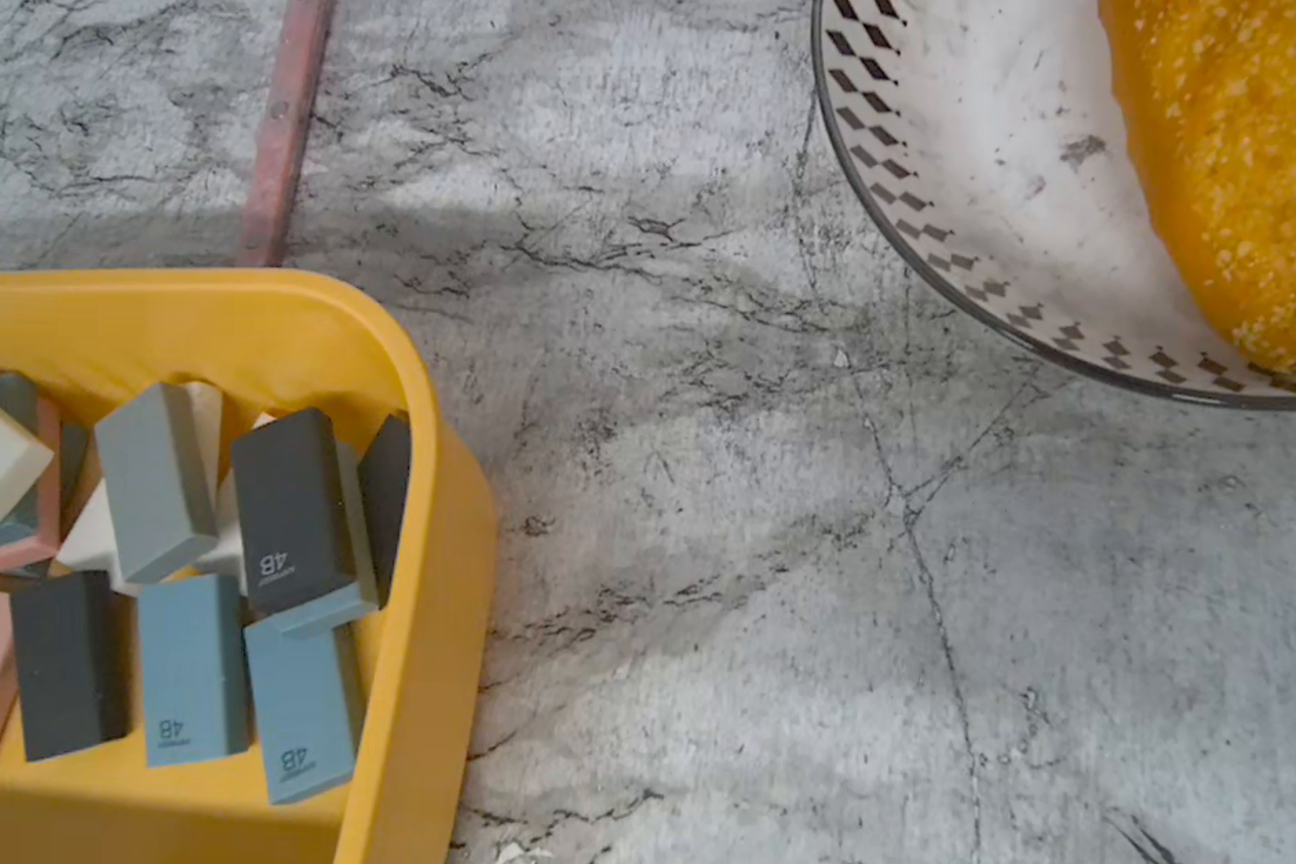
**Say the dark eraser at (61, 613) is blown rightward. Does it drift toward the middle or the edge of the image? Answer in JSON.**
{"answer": "the middle"}

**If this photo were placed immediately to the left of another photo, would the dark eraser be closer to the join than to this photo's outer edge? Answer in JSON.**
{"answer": "no"}

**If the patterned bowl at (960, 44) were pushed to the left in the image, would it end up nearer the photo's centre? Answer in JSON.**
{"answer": "yes"}

